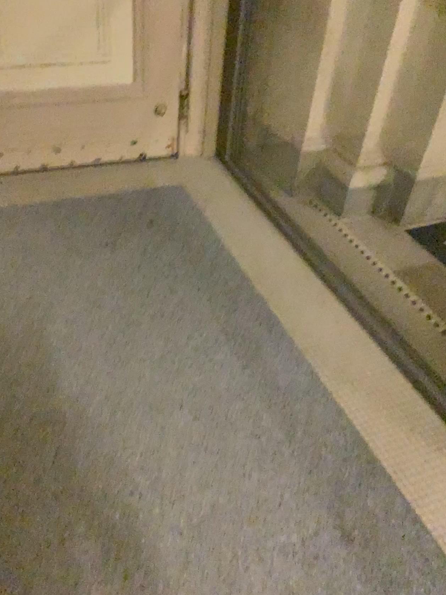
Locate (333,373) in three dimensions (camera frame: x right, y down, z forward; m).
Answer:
(0.36, 0.24, 1.82)

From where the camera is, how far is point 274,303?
2056mm

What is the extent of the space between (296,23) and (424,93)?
63 cm

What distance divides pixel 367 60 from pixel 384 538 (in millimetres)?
1883

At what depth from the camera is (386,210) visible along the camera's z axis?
8.66 ft

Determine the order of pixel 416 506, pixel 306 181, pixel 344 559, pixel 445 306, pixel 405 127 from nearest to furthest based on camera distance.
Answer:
pixel 344 559 → pixel 416 506 → pixel 445 306 → pixel 405 127 → pixel 306 181

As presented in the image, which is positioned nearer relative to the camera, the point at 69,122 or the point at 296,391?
the point at 296,391

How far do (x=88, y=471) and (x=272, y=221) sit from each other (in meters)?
1.44

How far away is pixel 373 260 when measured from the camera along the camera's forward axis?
90.5 inches

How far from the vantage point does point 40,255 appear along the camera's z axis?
2163 millimetres

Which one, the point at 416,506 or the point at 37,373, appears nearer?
the point at 416,506

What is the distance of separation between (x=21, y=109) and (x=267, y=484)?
74.5 inches

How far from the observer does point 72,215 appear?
240 centimetres

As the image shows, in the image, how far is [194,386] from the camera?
5.66ft

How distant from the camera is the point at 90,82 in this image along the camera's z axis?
2.48m

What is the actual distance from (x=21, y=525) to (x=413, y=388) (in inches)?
49.9

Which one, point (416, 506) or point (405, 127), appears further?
point (405, 127)

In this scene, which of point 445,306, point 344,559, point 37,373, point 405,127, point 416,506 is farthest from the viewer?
point 405,127

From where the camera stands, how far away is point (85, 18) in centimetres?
232

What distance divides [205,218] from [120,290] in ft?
1.98

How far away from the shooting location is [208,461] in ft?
5.00

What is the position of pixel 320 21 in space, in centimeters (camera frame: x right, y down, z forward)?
(39, -112, 227)

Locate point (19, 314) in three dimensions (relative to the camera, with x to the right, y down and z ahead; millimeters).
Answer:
(-688, 57, 1902)
